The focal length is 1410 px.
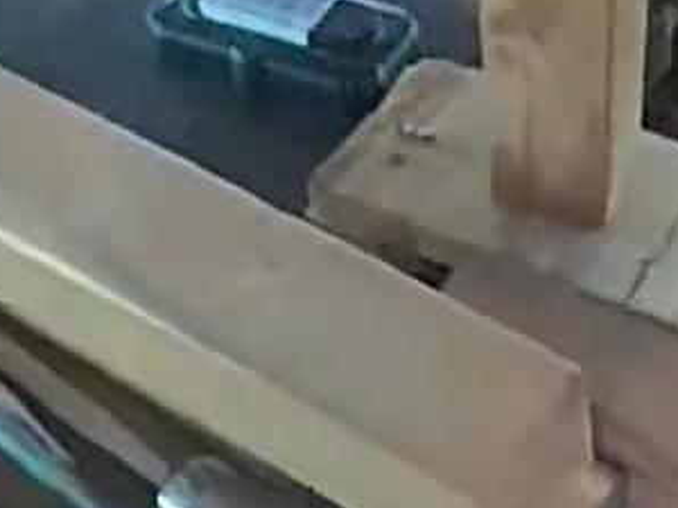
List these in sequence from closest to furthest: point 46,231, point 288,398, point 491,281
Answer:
point 288,398 → point 46,231 → point 491,281

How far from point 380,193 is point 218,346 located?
0.118m

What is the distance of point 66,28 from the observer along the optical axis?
576mm

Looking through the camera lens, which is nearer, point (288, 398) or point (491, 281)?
point (288, 398)

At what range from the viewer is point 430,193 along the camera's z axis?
45.1 cm

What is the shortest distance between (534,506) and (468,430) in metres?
0.030

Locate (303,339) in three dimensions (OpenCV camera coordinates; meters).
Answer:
(-0.008, 0.021, 0.350)

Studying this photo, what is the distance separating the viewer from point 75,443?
0.447 meters

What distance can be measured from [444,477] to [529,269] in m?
0.118

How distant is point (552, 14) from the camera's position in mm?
367

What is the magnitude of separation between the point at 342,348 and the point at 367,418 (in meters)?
0.023

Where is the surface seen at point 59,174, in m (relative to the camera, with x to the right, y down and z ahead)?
(-0.074, -0.021, 0.392)

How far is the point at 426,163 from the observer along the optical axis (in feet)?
1.504

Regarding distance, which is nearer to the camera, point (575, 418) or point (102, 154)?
point (575, 418)

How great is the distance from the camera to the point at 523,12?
370mm

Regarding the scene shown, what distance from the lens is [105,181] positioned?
38.8cm

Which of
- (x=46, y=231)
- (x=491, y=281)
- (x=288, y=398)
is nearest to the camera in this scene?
(x=288, y=398)

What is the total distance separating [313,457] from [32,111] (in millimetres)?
140

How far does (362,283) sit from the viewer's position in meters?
0.360

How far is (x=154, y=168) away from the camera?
0.389m

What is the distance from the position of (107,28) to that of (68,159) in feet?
0.610

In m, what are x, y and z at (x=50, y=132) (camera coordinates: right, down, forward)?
(-0.080, -0.034, 0.408)
